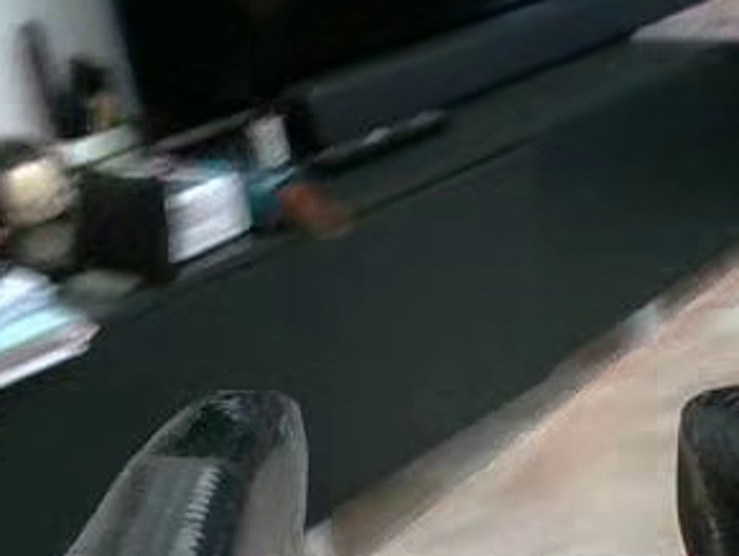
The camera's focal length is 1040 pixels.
Looking at this photo, what's the depth of the point at (164, 335)? Use a full sentence.

The range from the camera to the point at (164, 335) is 95.2 centimetres.

From the camera, how far is the point at (235, 508)? Use a full sentence.

Judging by eye, the point at (235, 508) is 7.2 centimetres from the camera.

Is the point at (16, 289) more in the foreground than the point at (653, 394)?

no

Give an estimate of the distance between the point at (14, 212) and the point at (182, 493). Use a full sentence.

A string stretched from the point at (14, 212) to the point at (182, 493) would measure 114.0 centimetres.

Based on this photo, what's the distance between the point at (164, 335) and the point at (653, 394)? Use a full sentence.

As the crow flies, the point at (164, 335) to the point at (653, 394) is 66.0 centimetres.

Compare the point at (14, 212) with the point at (182, 493): which one is closer to the camera? Use a full sentence.

Comparing the point at (14, 212) with the point at (182, 493), the nearer to the camera is the point at (182, 493).

Guess how far the point at (620, 544) is from the lens. Use a full sentence.

Looking through the camera, the point at (620, 544) is about 28.7 centimetres away.

Tell me the distance between the point at (235, 508) and the point at (16, 289). Use a full sentence.

The estimated distance from the point at (16, 289) to the point at (235, 508) is 87.2 centimetres.

